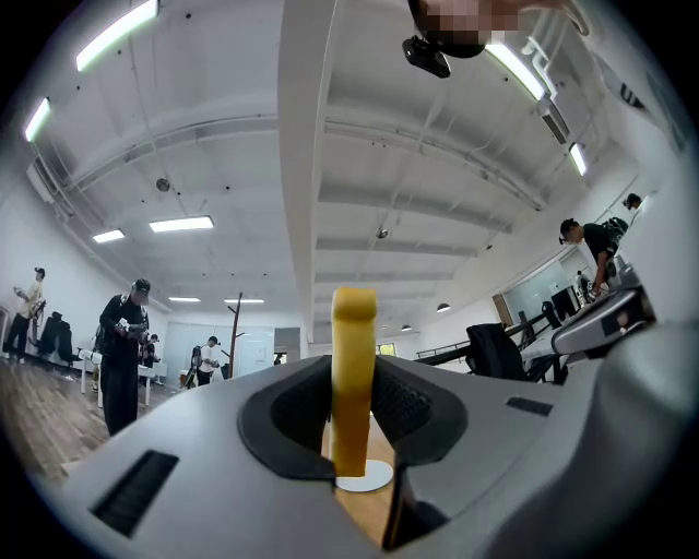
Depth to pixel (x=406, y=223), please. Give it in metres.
~3.585 m.
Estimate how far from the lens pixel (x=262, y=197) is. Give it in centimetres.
~254.5 cm.
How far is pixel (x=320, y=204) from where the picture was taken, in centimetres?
~295.7 cm.
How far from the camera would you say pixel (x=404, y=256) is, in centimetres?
~463.4 cm.
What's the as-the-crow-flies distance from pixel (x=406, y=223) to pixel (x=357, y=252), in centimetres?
~146.9 cm.
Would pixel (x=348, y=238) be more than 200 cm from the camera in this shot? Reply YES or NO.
YES.
